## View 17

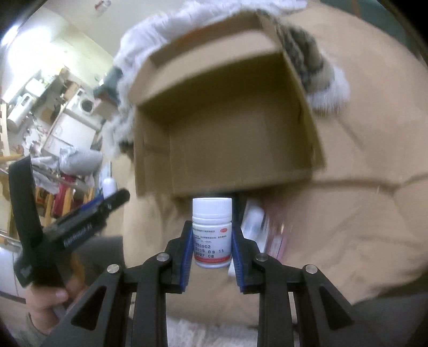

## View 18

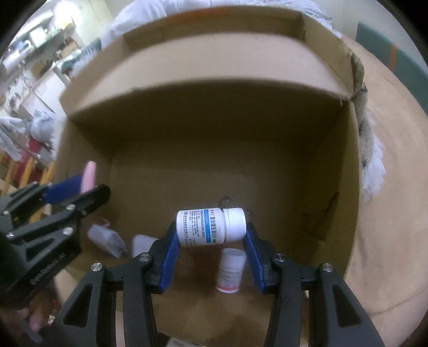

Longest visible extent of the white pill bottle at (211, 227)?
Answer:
45 mm
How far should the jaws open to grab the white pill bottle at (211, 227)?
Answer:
25 mm
